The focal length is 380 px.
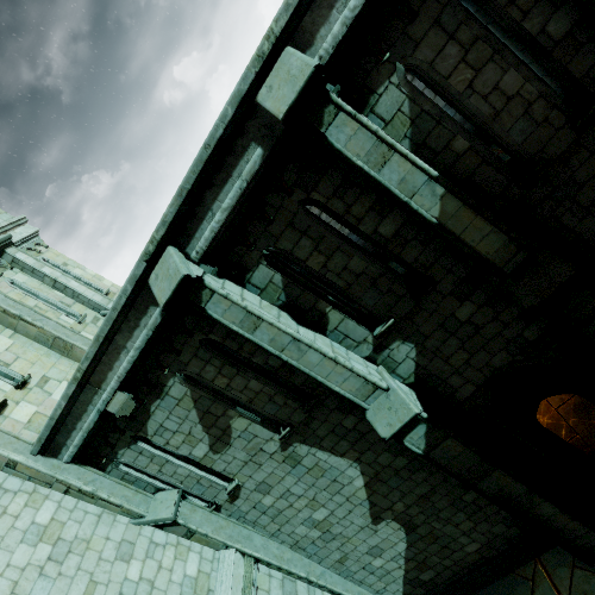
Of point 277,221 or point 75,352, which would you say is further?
point 75,352

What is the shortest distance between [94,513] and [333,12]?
999 cm

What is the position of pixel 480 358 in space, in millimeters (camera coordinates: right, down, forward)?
(3283, 1098, 7281)

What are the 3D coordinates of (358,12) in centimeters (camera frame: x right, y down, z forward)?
(74, -350, 464)

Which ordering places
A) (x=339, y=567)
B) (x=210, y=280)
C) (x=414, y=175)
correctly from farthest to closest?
(x=339, y=567), (x=210, y=280), (x=414, y=175)

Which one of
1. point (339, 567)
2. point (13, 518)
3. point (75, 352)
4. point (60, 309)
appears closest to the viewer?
point (13, 518)

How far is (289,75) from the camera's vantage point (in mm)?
4582

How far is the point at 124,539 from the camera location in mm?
7903

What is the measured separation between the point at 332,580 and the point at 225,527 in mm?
3142

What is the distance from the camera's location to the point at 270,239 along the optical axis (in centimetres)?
615

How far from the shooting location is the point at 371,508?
8.98m

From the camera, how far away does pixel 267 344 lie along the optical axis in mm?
6515

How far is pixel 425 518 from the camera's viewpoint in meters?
9.04

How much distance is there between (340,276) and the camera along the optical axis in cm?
652

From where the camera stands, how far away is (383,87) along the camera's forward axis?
5.25 metres

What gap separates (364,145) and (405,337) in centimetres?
354

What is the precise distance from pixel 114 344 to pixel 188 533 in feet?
16.2

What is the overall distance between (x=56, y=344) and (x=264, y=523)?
7405 mm

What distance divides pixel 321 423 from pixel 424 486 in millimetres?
2759

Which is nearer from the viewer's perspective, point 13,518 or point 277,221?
point 277,221

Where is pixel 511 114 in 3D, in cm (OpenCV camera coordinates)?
(295, -256, 551)

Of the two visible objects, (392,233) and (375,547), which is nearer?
(392,233)

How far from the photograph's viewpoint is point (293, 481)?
8.70m
